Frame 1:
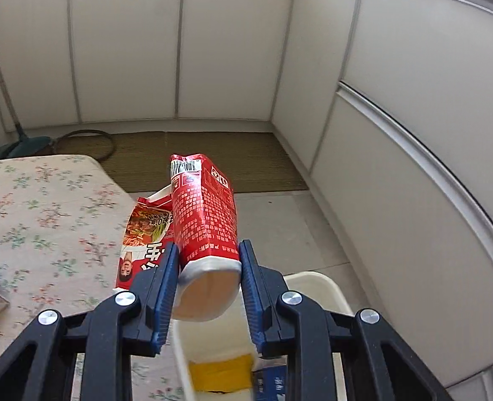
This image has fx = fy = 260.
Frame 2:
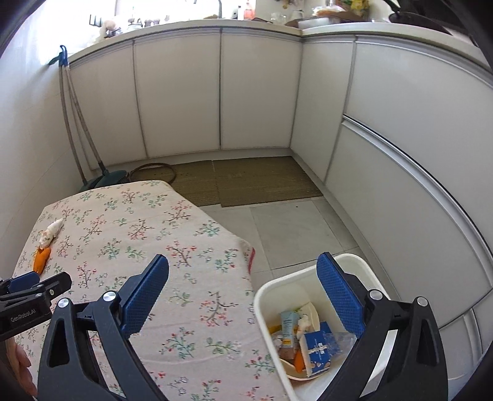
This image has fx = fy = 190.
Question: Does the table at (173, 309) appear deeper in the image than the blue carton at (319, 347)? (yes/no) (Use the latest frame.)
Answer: No.

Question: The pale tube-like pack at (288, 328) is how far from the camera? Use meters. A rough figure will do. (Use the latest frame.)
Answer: 0.35

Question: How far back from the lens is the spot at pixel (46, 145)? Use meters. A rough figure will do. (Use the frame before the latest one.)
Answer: 0.72

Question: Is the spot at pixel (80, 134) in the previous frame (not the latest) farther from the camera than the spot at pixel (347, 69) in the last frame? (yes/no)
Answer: Yes.

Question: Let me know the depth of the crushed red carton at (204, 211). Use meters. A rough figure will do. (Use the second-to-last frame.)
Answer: 0.12

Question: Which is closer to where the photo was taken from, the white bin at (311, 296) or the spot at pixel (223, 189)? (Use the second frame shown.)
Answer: white bin at (311, 296)

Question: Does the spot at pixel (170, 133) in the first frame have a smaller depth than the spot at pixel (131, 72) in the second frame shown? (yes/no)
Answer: No.

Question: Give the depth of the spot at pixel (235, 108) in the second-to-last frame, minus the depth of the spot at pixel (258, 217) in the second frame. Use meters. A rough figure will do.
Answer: 0.27

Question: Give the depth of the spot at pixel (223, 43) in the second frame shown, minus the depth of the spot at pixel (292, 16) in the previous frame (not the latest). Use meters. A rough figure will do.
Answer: -0.15

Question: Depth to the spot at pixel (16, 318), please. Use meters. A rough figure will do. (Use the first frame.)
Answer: 0.20

